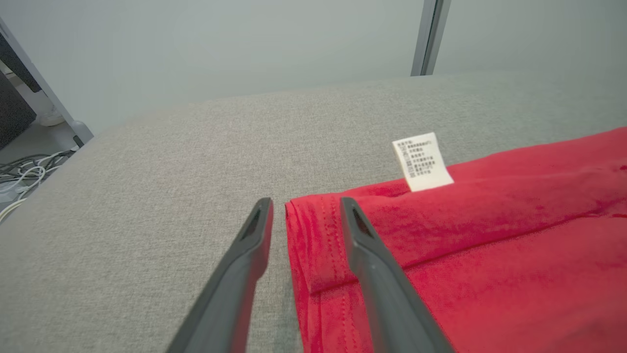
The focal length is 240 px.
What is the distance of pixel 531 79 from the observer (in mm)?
322

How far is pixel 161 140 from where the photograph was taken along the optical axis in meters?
0.28

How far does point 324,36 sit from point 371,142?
0.47m

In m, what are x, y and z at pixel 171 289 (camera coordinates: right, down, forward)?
(-0.088, 0.063, 0.146)

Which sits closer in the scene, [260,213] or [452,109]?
[260,213]

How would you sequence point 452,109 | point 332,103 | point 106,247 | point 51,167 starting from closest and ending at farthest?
point 106,247, point 452,109, point 332,103, point 51,167

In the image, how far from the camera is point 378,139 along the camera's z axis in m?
0.23

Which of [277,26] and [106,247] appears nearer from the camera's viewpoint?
[106,247]

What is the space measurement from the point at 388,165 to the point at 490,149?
0.09 meters

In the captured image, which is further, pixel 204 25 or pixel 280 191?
pixel 204 25

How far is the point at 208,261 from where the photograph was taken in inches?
6.15

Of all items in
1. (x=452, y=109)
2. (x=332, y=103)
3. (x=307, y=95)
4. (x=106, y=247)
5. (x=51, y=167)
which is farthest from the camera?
(x=51, y=167)

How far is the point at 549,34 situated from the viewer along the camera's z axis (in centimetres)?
59.2

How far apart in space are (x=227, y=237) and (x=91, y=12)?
2.246 ft

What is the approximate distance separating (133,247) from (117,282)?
2.6cm

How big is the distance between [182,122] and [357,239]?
31.8 cm

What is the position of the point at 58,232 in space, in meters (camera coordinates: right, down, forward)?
(-0.217, 0.039, 0.193)

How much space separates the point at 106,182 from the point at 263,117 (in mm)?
178

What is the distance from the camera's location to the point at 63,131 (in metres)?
1.18

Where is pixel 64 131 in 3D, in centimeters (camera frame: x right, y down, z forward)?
(-127.8, -28.5, 117.2)

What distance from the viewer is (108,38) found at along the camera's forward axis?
0.53 meters

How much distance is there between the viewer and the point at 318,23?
550mm

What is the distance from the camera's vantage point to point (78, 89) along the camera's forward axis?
0.61m
